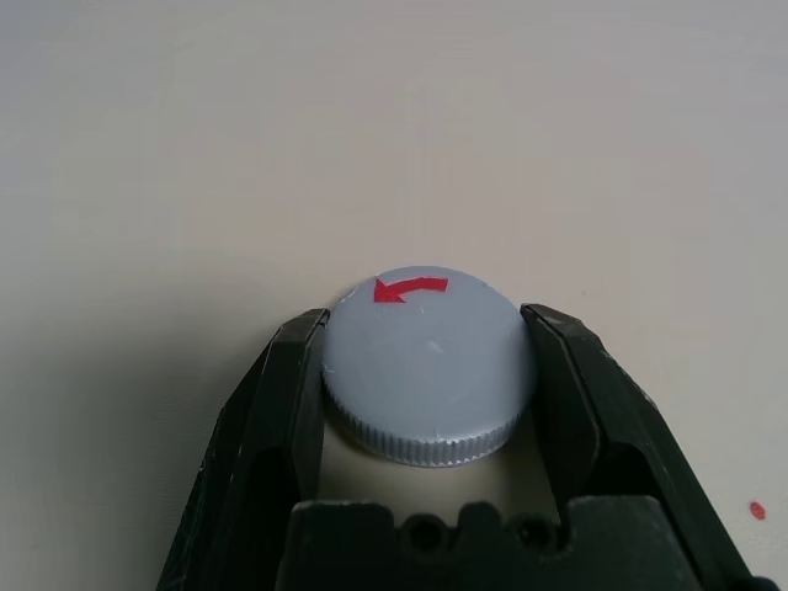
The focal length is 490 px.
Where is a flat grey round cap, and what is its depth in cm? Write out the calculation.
Location: (425, 362)
Endpoints: (428, 266), (428, 467)
Span in the image = 467 - 266 = 201 px
Physical span ≈ 5.0 cm
Depth = focal length * physical span / span in the image = 490 * 5.0 / 201 = 12.2 cm
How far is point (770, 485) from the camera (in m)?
0.121
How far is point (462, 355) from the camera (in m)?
0.112
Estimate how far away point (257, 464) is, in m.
0.075
